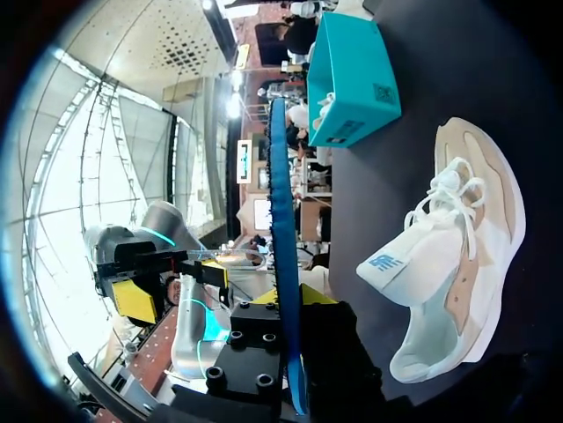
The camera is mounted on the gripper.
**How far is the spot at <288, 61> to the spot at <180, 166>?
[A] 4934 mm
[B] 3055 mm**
A

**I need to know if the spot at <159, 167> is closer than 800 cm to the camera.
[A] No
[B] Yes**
B

